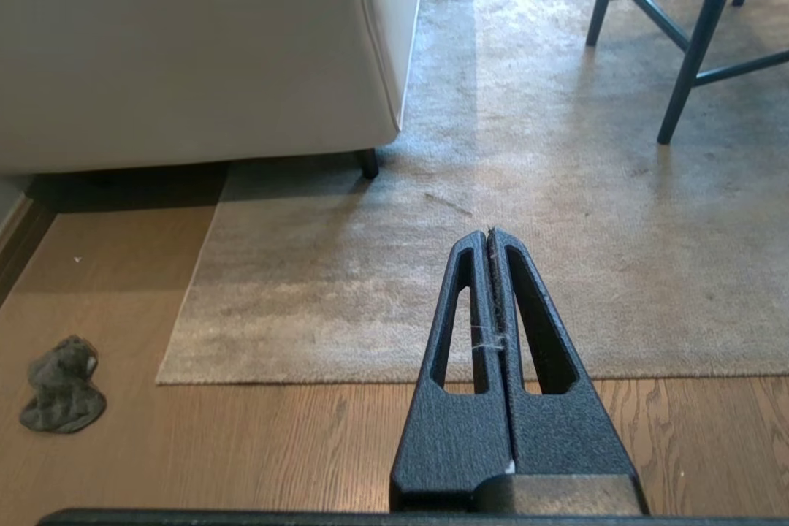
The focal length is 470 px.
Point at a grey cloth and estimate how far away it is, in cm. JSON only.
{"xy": [66, 406], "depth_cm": 79.4}
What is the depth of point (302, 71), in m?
0.720
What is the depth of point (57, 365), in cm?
80.0
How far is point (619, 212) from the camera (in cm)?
89.4
